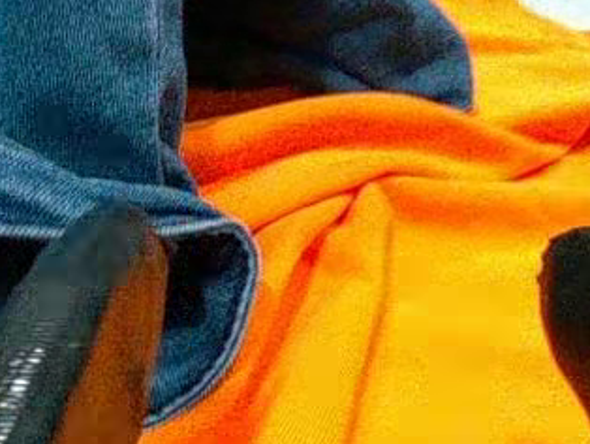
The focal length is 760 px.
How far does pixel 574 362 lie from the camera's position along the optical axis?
0.329 ft

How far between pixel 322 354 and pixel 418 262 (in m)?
0.055

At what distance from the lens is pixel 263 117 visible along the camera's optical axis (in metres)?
0.222

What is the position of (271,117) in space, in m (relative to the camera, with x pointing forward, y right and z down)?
(0.223, -0.007, -0.031)

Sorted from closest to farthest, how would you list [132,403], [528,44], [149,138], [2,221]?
[132,403]
[2,221]
[149,138]
[528,44]

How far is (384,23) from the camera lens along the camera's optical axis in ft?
0.806

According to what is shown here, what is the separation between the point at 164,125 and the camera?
0.164 metres

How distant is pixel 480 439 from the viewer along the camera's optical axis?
0.498 feet

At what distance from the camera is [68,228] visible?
9.3 centimetres

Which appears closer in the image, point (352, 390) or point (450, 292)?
point (352, 390)

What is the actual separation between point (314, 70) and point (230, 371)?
137 millimetres

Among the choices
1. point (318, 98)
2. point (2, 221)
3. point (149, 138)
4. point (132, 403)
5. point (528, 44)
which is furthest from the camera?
point (528, 44)

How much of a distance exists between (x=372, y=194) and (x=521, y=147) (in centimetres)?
6.9

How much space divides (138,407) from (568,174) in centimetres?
20.7

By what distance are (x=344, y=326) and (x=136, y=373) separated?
80 mm

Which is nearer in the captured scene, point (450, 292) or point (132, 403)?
point (132, 403)

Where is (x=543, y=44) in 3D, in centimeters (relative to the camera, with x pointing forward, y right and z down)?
(35.1, 11.6, -8.3)

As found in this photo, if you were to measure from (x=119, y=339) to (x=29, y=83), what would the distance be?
9.8 cm

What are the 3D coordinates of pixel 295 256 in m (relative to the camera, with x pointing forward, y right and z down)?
(0.184, 0.000, 0.008)

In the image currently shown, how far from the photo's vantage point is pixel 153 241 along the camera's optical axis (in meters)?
0.096

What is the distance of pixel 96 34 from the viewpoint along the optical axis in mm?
160

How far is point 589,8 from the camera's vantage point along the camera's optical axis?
50.6cm

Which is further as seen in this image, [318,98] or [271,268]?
[318,98]
